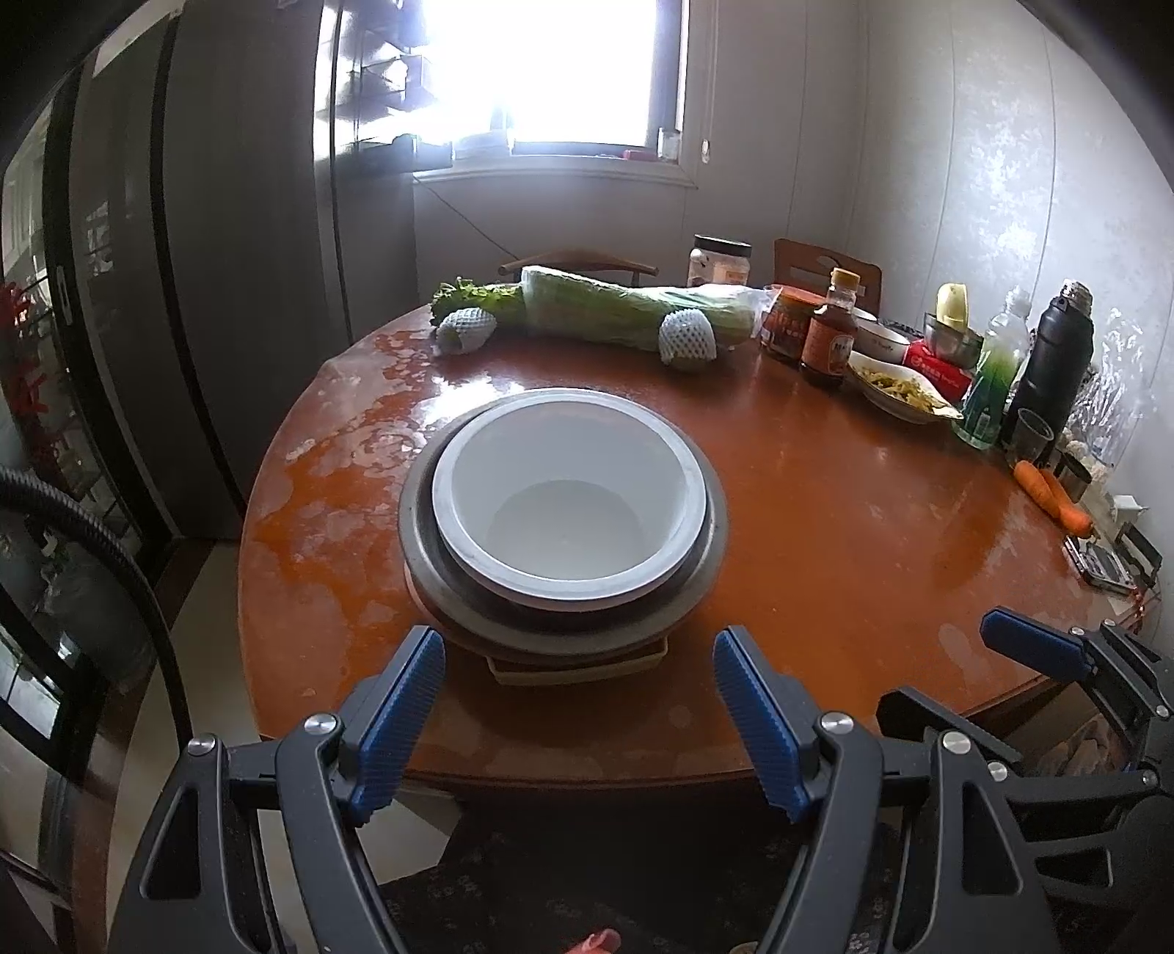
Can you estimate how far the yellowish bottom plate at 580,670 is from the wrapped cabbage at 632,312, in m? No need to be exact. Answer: Looks like 0.42 m.
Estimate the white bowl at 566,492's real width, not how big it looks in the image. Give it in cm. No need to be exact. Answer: I'd put it at 11 cm.
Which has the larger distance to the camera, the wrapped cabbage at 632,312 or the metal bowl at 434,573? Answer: It would be the wrapped cabbage.
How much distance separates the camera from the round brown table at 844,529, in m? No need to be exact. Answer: I'd estimate 0.29 m.
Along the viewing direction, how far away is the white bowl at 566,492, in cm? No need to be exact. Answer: I'd say 22 cm.
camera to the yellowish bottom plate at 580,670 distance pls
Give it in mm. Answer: The depth is 172 mm.
